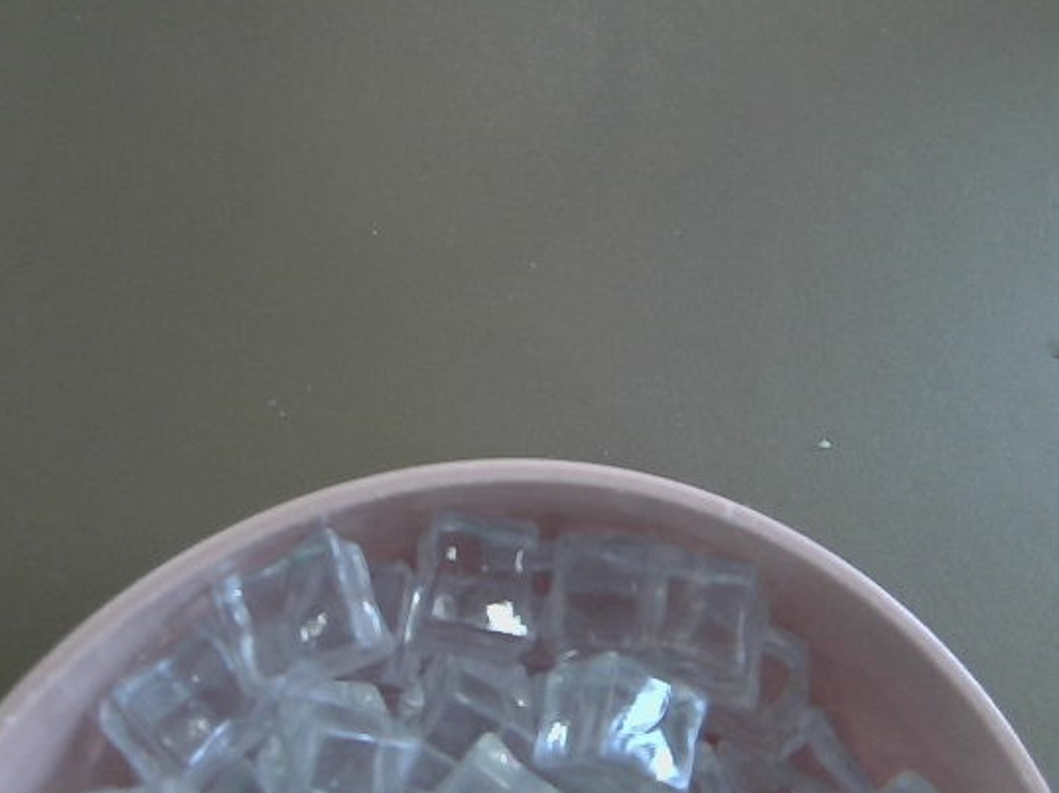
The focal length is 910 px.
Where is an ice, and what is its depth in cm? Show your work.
Position in the image: (612, 720)
Edge pixels: (542, 704), (697, 735)
Size in pixels = sqrt((697 - 542)^2 + (735 - 704)^2) = 158 px
True size: about 3.0 cm
Distance = focal length * true size / size in pixels = 910 * 3.0 / 158 = 17.3 cm
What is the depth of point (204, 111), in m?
0.252
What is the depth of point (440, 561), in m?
0.181
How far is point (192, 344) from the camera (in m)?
0.243
